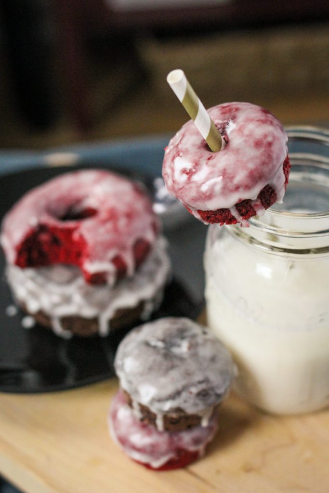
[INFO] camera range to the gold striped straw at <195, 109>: 314 millimeters
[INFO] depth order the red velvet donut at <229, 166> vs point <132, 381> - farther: point <132, 381>
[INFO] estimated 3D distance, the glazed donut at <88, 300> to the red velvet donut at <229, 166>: 168 millimeters
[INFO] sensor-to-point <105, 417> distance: 427 millimeters
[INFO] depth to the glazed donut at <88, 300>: 459 millimeters
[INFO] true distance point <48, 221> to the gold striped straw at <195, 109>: 169 millimeters
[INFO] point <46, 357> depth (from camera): 451 millimeters
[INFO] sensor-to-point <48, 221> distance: 457 millimeters
